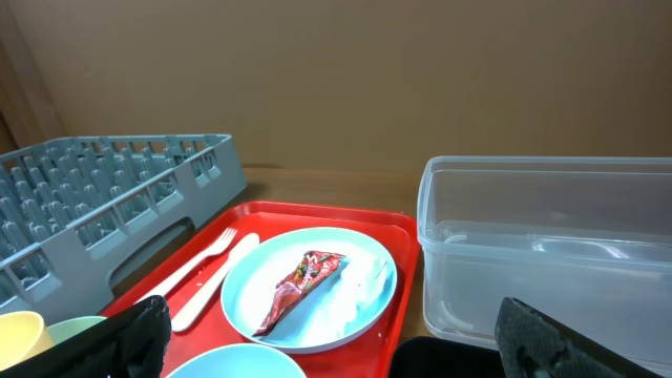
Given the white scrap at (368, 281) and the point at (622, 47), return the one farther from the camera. The more distant is the point at (622, 47).
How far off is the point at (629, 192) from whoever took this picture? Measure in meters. About 0.349 m.
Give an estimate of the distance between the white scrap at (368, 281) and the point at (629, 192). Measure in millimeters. Straight line: 286 mm.
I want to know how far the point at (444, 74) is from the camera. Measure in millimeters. Depth: 536 mm.
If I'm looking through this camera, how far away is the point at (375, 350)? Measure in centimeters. It's about 29.3 cm away.
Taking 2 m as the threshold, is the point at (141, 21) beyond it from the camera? no
